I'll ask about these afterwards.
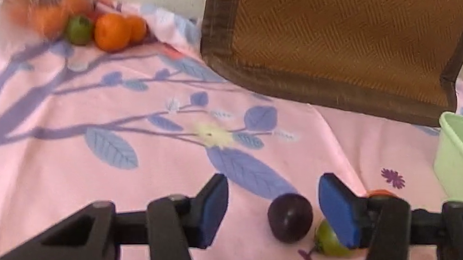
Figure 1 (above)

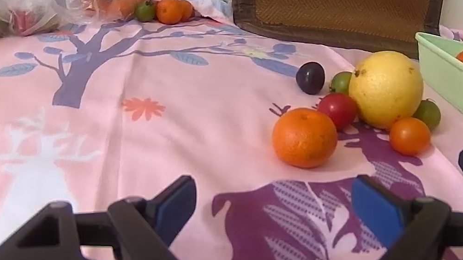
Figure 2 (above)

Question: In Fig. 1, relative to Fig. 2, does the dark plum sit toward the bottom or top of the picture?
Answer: bottom

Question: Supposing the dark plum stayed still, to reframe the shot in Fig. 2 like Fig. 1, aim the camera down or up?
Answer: up

